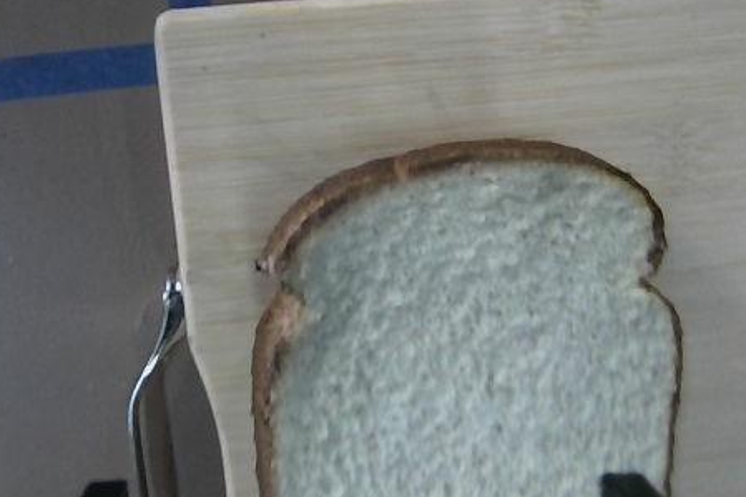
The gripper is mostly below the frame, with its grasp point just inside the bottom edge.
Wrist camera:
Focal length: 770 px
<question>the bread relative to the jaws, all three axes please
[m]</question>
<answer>0.027m to the right / 0.026m up / 0.023m forward.</answer>
